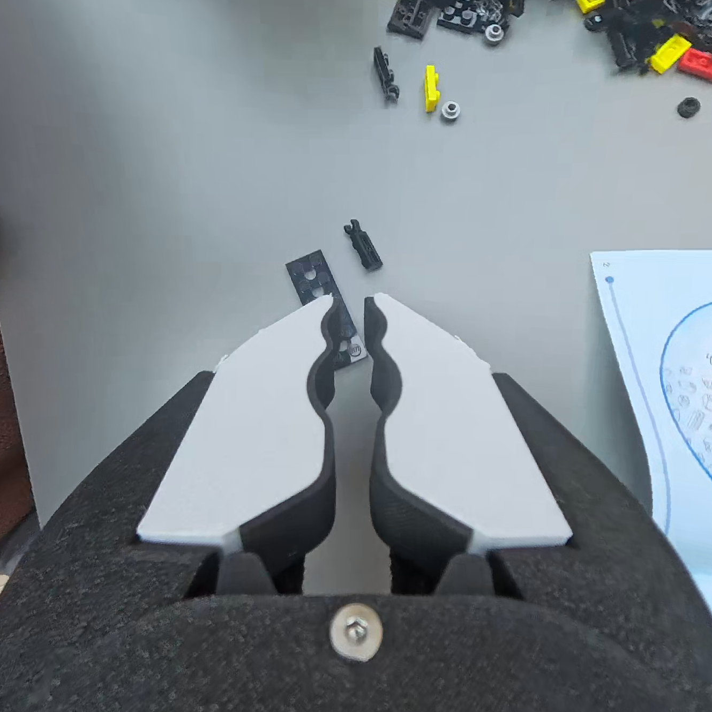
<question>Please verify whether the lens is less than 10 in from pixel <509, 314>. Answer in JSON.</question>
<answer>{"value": true}</answer>
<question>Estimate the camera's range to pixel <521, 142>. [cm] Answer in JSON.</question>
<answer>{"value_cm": 17.9}</answer>
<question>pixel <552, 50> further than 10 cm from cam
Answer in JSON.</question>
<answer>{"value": true}</answer>
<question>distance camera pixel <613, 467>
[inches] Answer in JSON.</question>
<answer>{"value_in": 6.6}</answer>
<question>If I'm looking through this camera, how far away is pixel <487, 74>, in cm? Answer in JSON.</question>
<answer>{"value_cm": 18.3}</answer>
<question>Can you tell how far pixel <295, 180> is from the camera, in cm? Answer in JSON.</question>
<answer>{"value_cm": 18.1}</answer>
